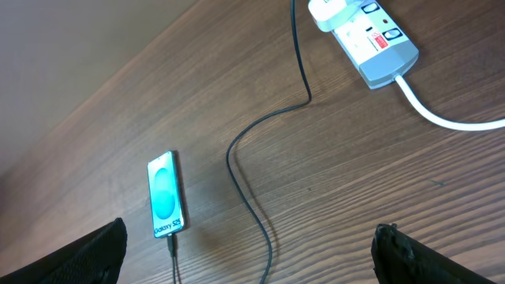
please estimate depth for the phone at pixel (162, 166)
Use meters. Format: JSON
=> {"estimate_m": 0.477}
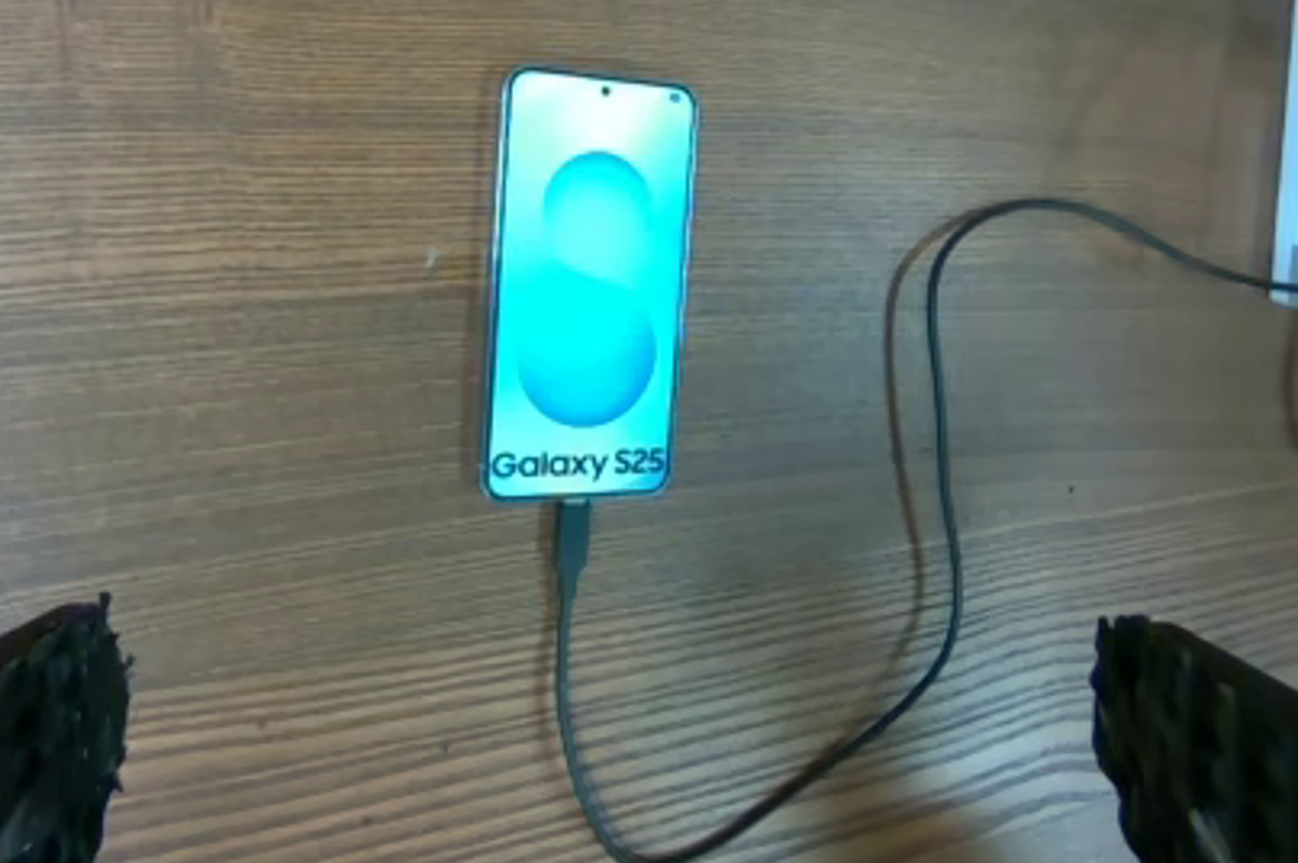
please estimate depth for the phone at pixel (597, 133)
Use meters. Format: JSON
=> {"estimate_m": 0.355}
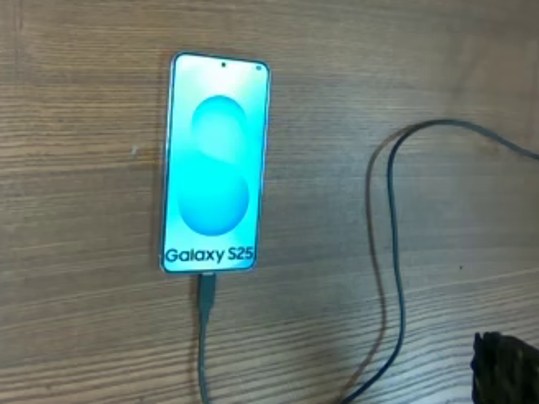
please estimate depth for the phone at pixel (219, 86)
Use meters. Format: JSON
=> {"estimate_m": 0.355}
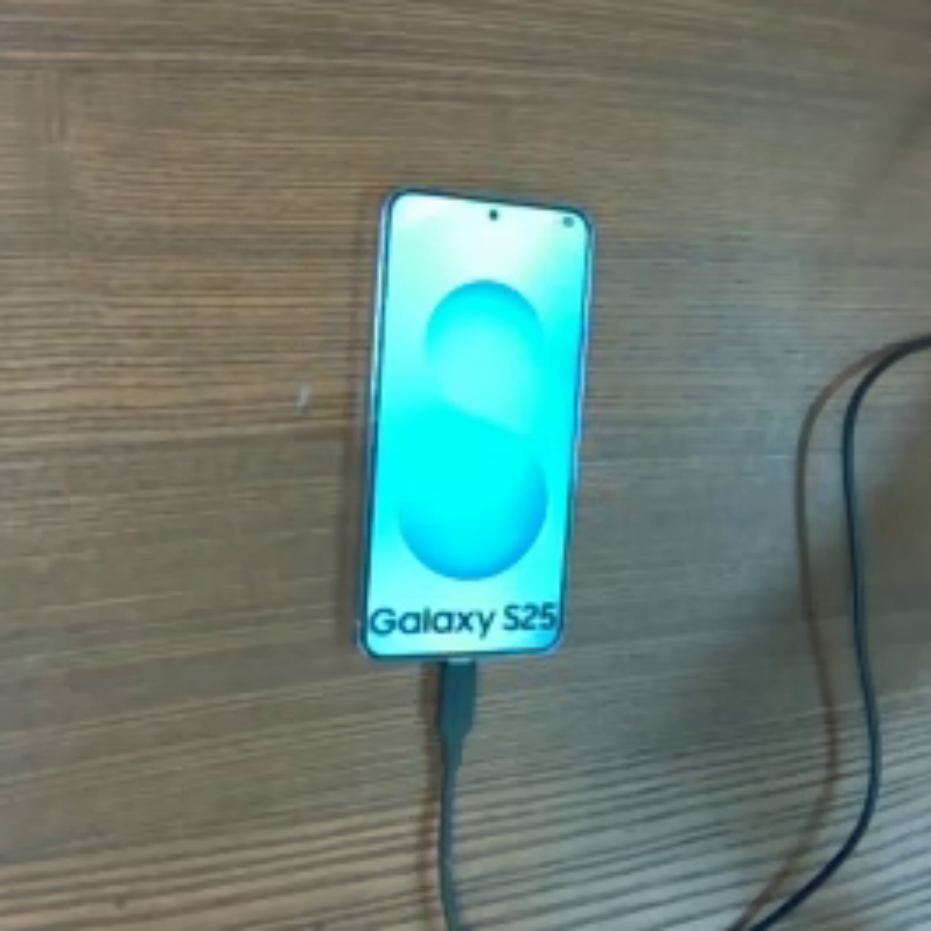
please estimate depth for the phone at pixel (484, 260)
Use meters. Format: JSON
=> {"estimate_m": 0.355}
